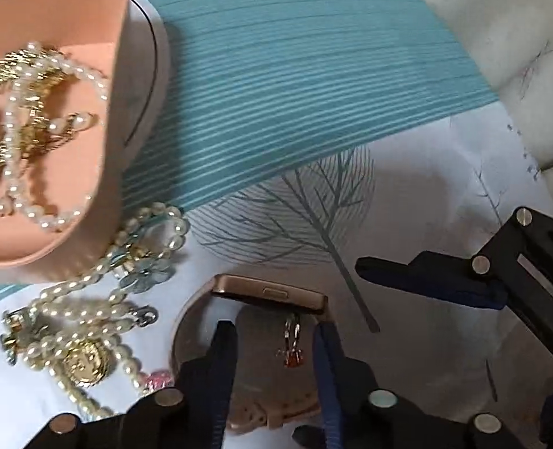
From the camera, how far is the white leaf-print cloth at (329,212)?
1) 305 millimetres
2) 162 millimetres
2)
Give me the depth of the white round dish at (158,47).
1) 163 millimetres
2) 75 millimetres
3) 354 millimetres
1)
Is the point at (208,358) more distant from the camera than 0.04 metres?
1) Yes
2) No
1)
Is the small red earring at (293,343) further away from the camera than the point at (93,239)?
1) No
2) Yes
2)
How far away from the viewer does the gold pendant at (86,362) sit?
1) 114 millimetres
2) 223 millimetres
1)
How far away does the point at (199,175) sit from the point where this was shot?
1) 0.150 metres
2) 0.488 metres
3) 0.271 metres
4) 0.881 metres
1)
